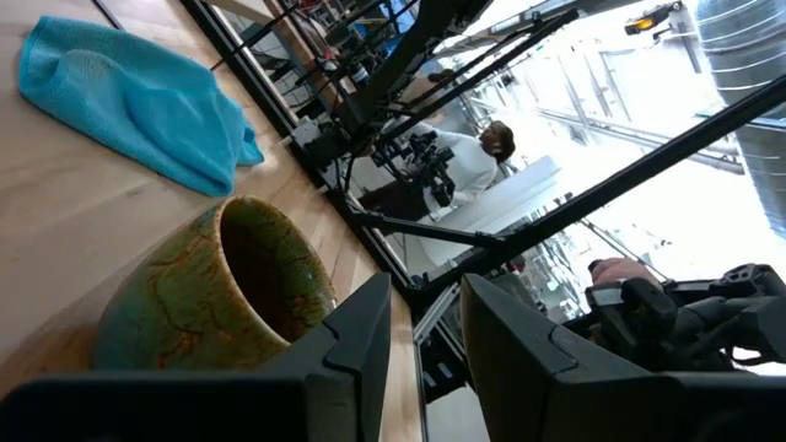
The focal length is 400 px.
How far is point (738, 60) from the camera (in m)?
2.243
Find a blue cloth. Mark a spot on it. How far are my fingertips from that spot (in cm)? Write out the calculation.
Where the fingertips would meet: pixel (432, 293), depth ≈ 11.0 cm
Blue cloth: pixel (124, 90), depth ≈ 34.9 cm
Forward = object depth − fingertip depth = 34.9 − 11.0 = 23.9 cm
Right of the fingertips ≈ -25.0 cm
Down from the fingertips ≈ -13.8 cm
Straight-line distance = √(forward² + right² + down²) = √(23.9² + (-25.0)² + (-13.8)²) = 37.2 cm
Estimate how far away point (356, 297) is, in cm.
8.8
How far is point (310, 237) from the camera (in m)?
0.601
